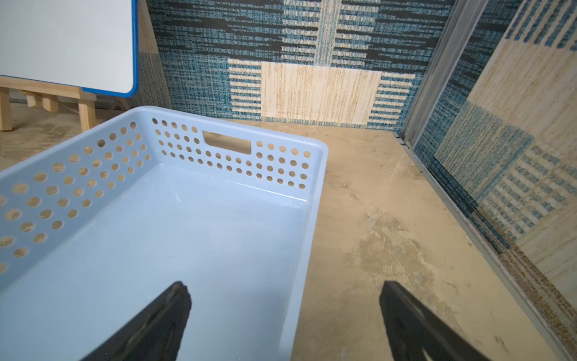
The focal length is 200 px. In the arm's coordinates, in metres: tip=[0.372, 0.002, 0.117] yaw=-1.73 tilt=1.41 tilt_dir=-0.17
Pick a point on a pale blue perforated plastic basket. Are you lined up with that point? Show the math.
Pale blue perforated plastic basket: pixel (137, 208)
Spot straight below the gripper: (283, 318)
Error right in the image ≈ -0.178 m
Error up in the image ≈ 0.133 m
Image right, in the arm's axes = (cos(yaw), sin(yaw)) = (cos(-1.73), sin(-1.73)) = (-0.159, -0.987)
Image up, in the arm's axes = (-sin(yaw), cos(yaw)) = (0.987, -0.159)
Move = error right · image right + error up · image up = -0.178 · (-0.159, -0.987) + 0.133 · (0.987, -0.159) = (0.160, 0.155) m
Goal = tip + move = (0.372, 0.002) + (0.160, 0.155) = (0.532, 0.157) m
Length of the move = √(0.160² + 0.155²) = 0.223 m
Lined up (within 0.02 m)? 0.223 ≥ 0.02, so no
